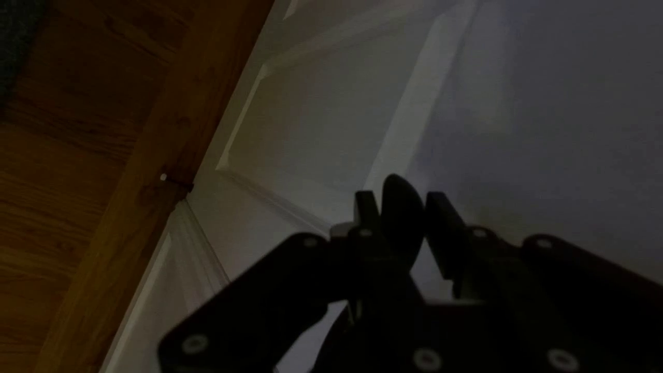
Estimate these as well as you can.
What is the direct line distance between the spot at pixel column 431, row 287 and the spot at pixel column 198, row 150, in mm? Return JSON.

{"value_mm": 946}

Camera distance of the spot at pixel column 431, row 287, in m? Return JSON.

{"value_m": 0.209}

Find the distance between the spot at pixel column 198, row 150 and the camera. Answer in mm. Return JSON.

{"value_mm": 1039}

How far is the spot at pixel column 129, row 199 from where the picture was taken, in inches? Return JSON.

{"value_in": 38.6}

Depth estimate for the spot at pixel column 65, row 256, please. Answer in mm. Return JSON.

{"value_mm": 935}

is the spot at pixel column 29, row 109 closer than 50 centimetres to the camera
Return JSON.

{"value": false}

